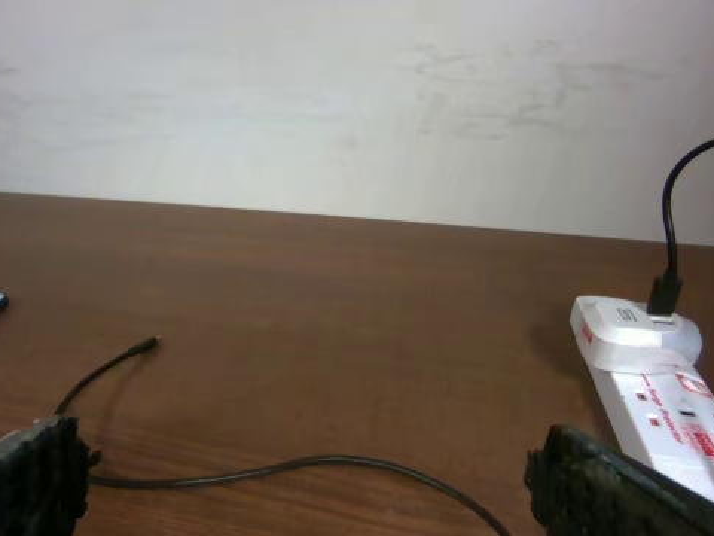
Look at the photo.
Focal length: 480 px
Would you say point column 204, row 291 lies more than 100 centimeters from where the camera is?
no

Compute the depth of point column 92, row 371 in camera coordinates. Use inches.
Roughly 13.9 inches from the viewpoint.

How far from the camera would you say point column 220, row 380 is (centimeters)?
35.5 centimeters or so.

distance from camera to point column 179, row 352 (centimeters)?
Roughly 38.1 centimeters from the viewpoint.

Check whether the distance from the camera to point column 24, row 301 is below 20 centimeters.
no

